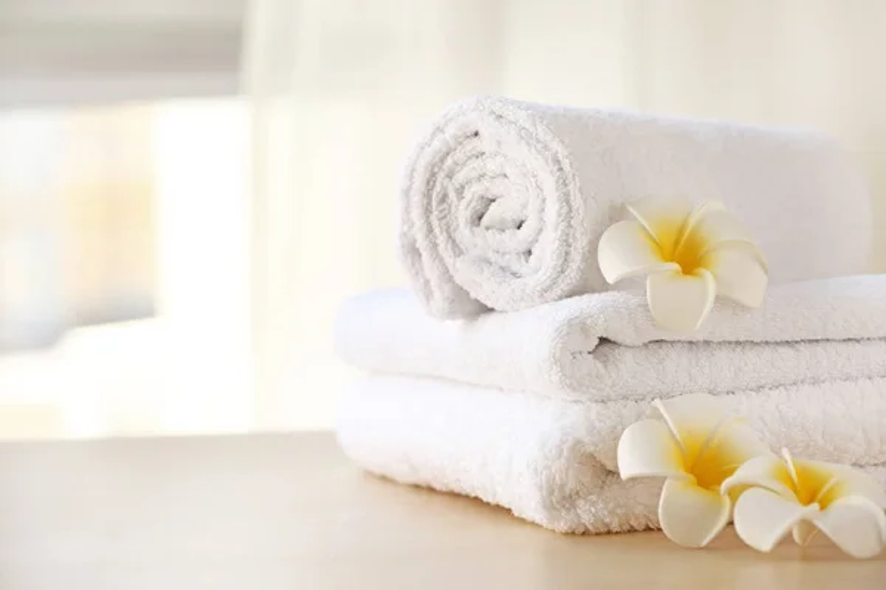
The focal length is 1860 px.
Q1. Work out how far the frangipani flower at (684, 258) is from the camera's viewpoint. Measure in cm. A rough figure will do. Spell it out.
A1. Eighty-five centimetres

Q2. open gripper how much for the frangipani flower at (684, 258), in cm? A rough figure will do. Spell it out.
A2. Eight centimetres

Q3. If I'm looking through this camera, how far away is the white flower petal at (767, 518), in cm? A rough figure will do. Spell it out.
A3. Seventy-five centimetres

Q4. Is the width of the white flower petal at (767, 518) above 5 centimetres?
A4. No

